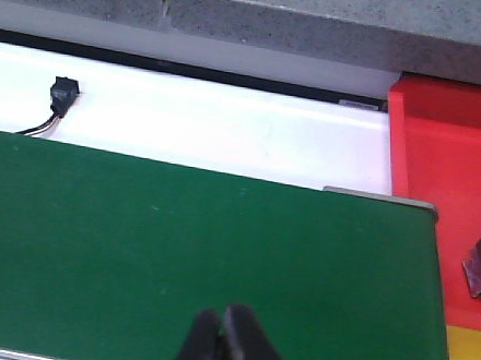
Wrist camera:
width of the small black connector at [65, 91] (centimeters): 2.2
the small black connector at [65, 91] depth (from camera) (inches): 19.3
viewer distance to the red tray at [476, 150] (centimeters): 50.3
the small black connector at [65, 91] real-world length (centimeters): 3.6
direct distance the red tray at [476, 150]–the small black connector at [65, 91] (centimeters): 38.2
